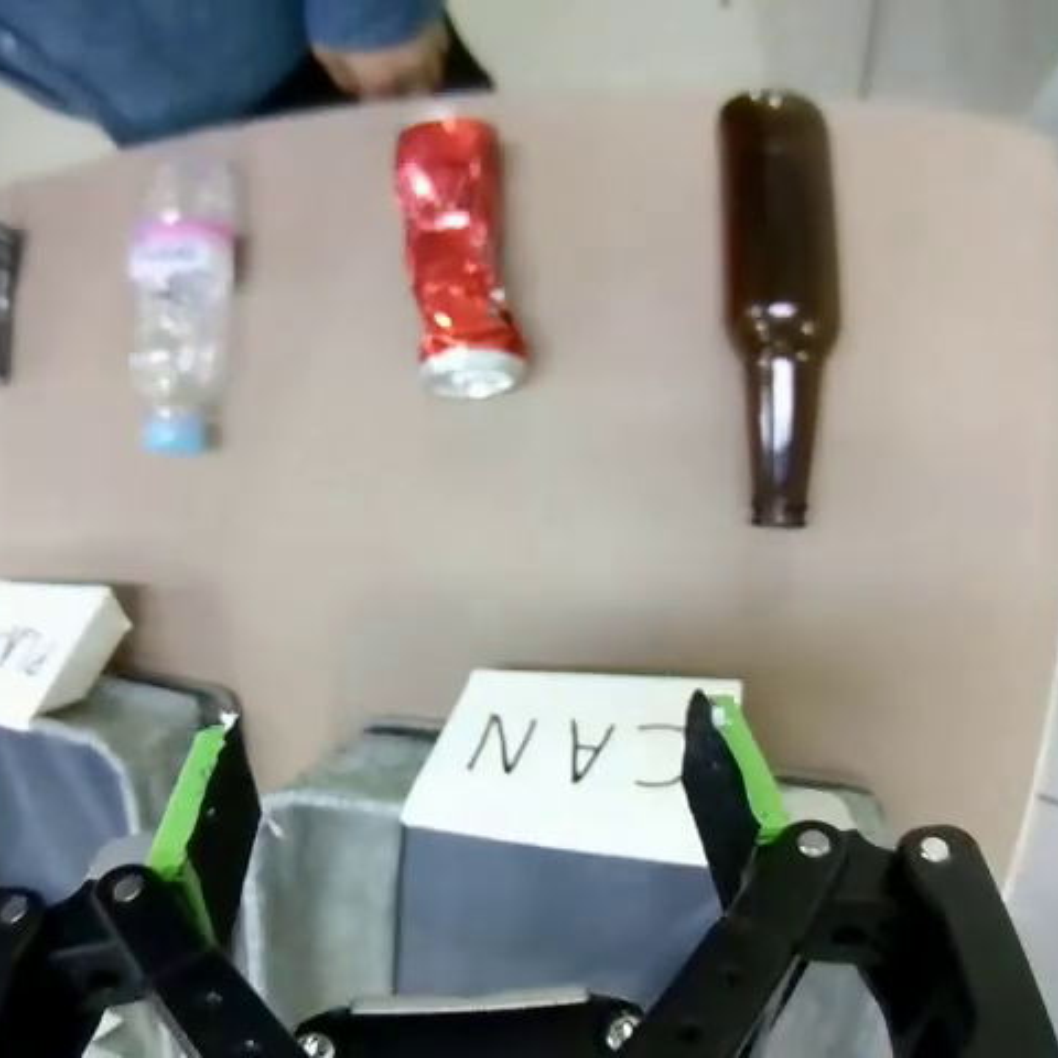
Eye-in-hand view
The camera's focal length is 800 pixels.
If the image were rotated 90 degrees clockwise, would the brown bottle at (774,144) be below or above the crushed red can at (446,159)? Answer: below
Starting from the middle of the photo, should the arm slide left or right to touch the brown bottle at (774,144)? Answer: right
